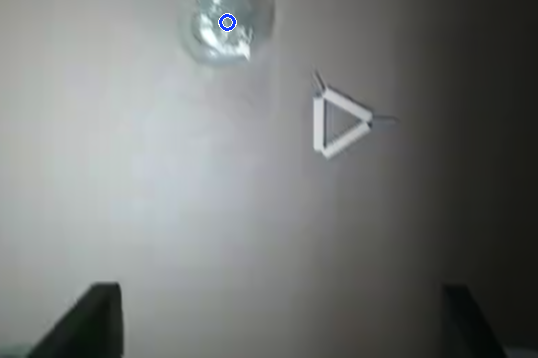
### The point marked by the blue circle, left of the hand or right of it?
Left.

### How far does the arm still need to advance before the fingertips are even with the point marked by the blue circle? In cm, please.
41.5 cm.

